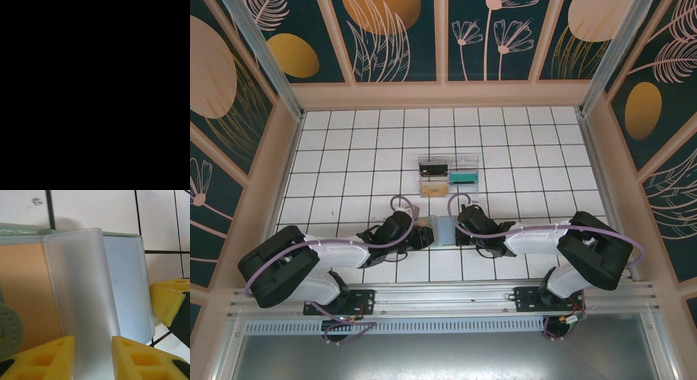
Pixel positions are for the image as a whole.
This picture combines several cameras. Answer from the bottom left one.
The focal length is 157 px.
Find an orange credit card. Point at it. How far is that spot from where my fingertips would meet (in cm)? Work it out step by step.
Where the fingertips would meet: at (93, 342), depth ~ 9.4 cm
Orange credit card: at (21, 289), depth ~ 8.1 cm
Ahead = object depth - fingertip depth = 8.1 - 9.4 = -1.3 cm
Right of the fingertips ~ -3.8 cm
Down from the fingertips ~ -3.2 cm
Distance = sqrt(ahead**2 + right**2 + down**2) = sqrt((-1.3)**2 + (-3.8)**2 + (-3.2)**2) = 5.1 cm
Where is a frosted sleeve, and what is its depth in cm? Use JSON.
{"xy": [80, 289], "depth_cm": 9.0}
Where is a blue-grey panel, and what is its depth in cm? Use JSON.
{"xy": [127, 281], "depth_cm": 12.9}
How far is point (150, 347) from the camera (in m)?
0.075
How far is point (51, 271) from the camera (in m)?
0.091
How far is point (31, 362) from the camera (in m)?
0.067
